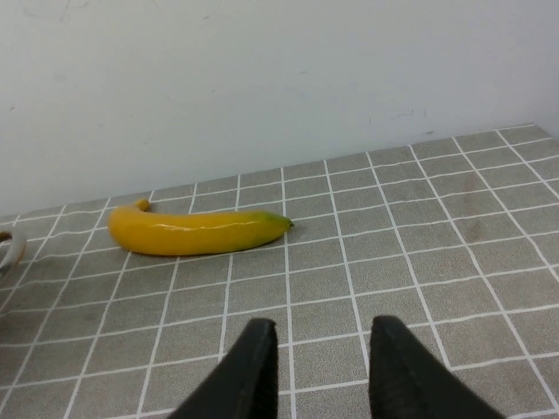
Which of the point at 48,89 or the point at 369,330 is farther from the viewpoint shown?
the point at 48,89

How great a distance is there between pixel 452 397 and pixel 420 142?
20.59 inches

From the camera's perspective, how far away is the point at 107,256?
494mm

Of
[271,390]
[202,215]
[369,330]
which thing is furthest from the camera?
[202,215]

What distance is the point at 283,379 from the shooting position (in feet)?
1.080

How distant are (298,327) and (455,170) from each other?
24.7cm

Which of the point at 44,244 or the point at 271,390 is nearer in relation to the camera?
the point at 271,390

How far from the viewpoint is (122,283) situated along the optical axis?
1.488 feet

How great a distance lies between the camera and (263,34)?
0.513 metres

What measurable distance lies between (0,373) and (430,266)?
1.054ft

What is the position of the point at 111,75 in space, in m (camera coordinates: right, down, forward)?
(-0.166, -0.133, 0.536)

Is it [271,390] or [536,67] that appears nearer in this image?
[271,390]

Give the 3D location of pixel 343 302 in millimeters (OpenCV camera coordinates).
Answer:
(47, 68, 379)

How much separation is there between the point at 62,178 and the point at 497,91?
47.9 centimetres

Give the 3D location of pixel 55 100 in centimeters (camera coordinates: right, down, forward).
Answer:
(-22.6, -11.0, 54.9)

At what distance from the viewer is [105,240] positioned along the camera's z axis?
0.520 m

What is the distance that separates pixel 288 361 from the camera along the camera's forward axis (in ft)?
1.123

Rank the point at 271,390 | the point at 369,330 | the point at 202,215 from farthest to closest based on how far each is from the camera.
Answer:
the point at 202,215 → the point at 369,330 → the point at 271,390

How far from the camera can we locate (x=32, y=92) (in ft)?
1.787

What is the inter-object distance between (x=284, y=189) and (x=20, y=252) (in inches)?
10.07

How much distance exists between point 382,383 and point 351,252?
0.331 meters

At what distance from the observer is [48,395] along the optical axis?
358mm

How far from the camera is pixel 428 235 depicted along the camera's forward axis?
1.407 ft
